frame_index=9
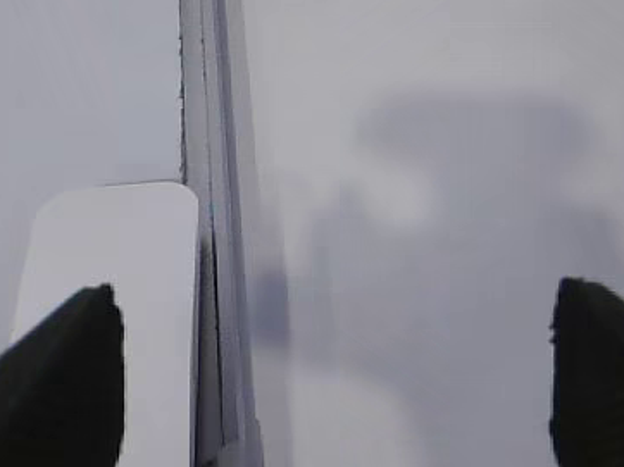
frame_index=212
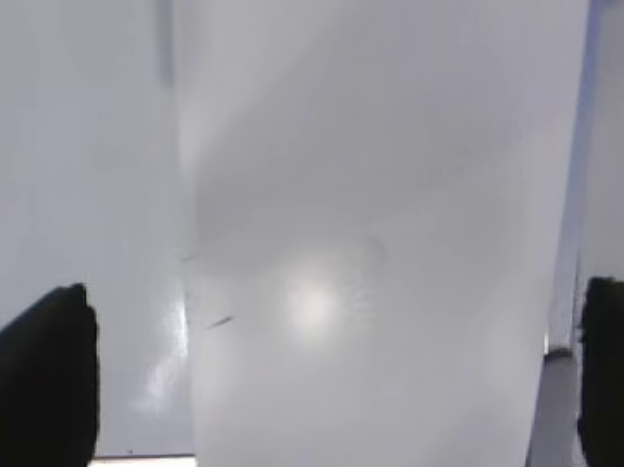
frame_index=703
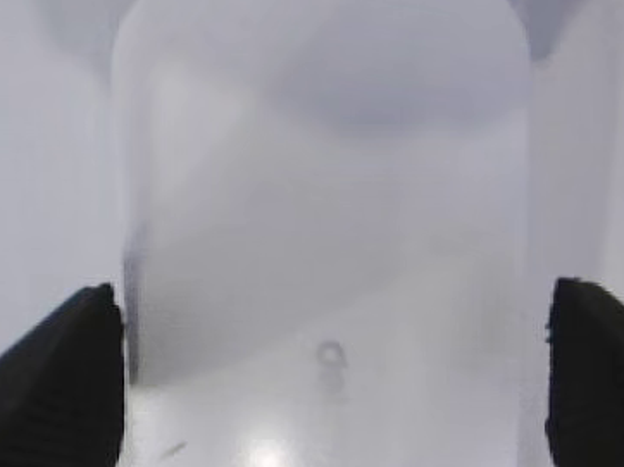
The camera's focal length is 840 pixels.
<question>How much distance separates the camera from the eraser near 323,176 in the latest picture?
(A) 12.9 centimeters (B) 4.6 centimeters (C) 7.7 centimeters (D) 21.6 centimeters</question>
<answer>A</answer>
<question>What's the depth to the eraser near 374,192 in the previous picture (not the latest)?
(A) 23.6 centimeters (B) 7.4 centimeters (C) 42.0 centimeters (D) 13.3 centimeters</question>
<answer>D</answer>
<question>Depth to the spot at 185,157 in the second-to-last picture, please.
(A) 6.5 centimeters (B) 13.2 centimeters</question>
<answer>B</answer>
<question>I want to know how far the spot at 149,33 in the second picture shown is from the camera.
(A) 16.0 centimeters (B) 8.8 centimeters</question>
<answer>A</answer>
